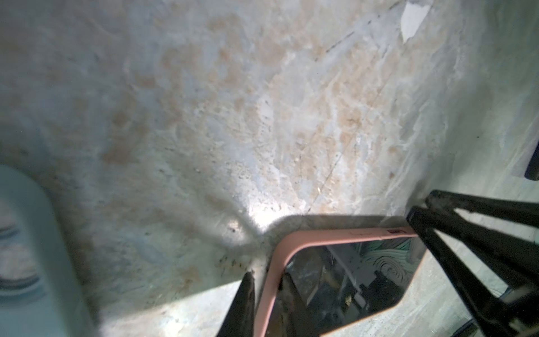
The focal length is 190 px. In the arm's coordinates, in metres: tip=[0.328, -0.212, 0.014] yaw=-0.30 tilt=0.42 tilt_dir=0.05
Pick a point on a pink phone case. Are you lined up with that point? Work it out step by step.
Pink phone case: at (335, 233)
Going straight down, the gripper lands at: (257, 269)
Error right in the image: about 0.047 m
Error up in the image: about 0.011 m
Image right, in the arm's axes = (cos(yaw), sin(yaw)) = (cos(-0.30), sin(-0.30)) = (0.955, -0.296)
Image up, in the arm's axes = (-sin(yaw), cos(yaw)) = (0.296, 0.955)
Move = error right * image right + error up * image up = 0.047 * (0.955, -0.296) + 0.011 * (0.296, 0.955) = (0.048, -0.003) m
New position = tip + move = (0.328, -0.212) + (0.048, -0.003) = (0.376, -0.215) m
Distance to move = sqrt(0.048^2 + (-0.003)^2) = 0.048 m
Lined up (within 0.02 m)? 0.048 >= 0.02, so no
